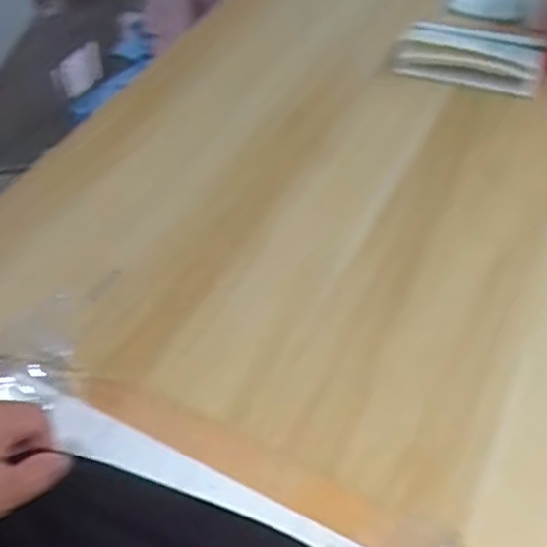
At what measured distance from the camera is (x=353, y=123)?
65.2 cm

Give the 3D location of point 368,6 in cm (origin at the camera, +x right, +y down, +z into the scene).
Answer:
(11.0, -31.1, 81.4)

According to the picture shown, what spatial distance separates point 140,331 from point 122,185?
0.513 ft

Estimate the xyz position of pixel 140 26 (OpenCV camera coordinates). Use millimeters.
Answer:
(-346, -642, 1809)

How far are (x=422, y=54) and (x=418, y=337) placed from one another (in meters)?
0.342

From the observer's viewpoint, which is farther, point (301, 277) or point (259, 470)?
point (301, 277)

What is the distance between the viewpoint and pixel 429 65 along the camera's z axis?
696 mm

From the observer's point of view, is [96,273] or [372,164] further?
[372,164]

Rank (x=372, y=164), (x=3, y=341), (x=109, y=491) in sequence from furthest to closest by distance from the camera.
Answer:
(x=372, y=164)
(x=3, y=341)
(x=109, y=491)

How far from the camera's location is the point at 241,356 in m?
0.468

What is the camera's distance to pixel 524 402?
442 millimetres

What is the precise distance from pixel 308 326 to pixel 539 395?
158 mm

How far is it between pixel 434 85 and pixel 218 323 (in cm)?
35.6

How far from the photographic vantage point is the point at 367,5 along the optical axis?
81.4 cm

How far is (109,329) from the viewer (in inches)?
19.15

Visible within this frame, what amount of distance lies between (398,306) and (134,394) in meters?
0.197

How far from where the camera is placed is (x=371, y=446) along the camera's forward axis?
42.9 cm

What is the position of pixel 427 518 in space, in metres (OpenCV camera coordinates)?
(0.088, 0.141, 0.395)

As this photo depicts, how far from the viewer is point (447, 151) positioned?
628mm

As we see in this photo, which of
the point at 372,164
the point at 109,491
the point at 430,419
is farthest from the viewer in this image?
the point at 372,164

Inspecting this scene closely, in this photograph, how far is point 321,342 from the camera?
479 mm

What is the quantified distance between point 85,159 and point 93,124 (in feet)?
0.124

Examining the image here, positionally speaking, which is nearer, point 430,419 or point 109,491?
point 109,491
